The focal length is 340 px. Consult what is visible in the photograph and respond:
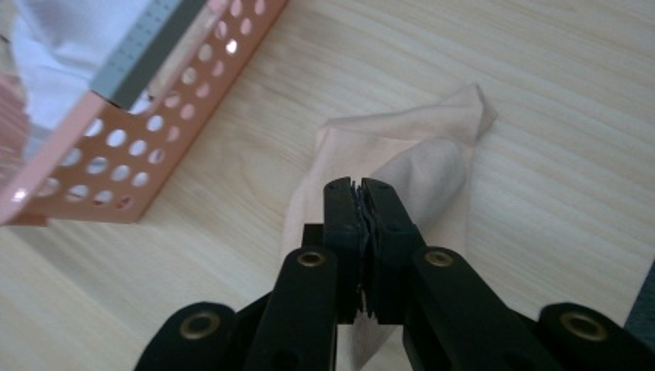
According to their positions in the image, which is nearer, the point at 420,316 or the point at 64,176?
the point at 420,316

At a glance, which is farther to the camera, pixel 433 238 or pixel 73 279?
pixel 73 279

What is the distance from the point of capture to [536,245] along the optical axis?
17.0 cm

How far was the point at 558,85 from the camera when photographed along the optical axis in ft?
0.608

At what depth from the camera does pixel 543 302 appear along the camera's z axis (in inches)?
6.47

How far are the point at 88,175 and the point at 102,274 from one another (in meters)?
0.081

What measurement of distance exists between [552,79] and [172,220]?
232 mm

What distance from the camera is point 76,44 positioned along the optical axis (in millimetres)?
203

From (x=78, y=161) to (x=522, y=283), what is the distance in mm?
212

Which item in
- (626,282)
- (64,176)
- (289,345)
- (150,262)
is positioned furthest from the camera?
(150,262)

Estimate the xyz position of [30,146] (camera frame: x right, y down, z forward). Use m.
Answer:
(-0.179, -0.024, 0.201)

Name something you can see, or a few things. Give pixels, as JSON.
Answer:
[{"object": "beige cloth", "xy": [417, 176]}]

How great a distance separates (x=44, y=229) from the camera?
209 millimetres

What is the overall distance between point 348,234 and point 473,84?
153 mm

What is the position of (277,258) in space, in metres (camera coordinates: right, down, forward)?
(-0.028, 0.041, 0.186)

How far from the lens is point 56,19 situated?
202mm

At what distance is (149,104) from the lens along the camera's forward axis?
161 mm

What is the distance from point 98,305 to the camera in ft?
0.637
